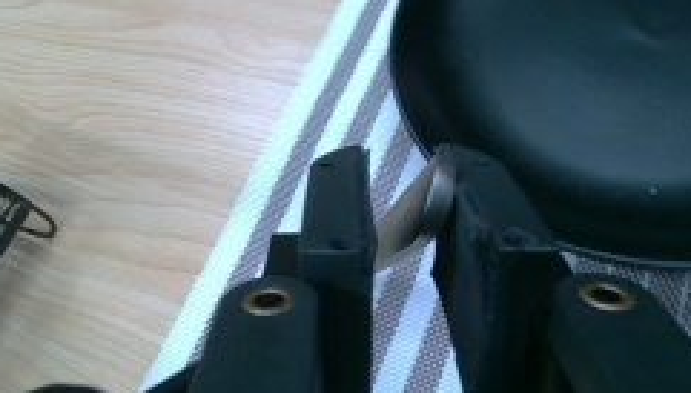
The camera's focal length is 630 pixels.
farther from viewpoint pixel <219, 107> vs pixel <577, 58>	pixel <219, 107>
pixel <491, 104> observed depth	262 millimetres
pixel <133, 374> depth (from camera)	271 millimetres
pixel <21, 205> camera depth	292 millimetres
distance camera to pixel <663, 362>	59 millimetres
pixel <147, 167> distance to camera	319 millimetres
